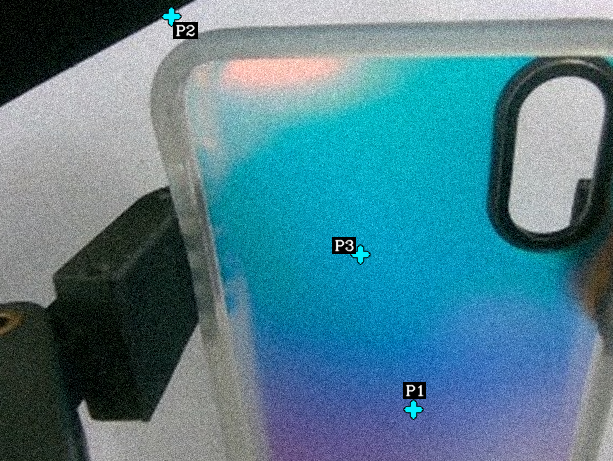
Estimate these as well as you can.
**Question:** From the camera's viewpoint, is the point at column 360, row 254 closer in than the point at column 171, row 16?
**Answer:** Yes

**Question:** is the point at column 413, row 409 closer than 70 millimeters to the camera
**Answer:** No

